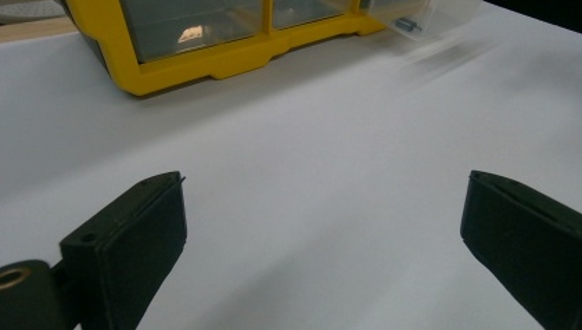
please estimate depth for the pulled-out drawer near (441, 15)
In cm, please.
30.1
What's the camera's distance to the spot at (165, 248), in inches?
3.1
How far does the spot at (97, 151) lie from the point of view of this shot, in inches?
7.6
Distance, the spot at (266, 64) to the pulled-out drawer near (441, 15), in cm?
18.3
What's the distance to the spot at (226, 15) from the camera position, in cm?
24.5
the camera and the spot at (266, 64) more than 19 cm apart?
yes
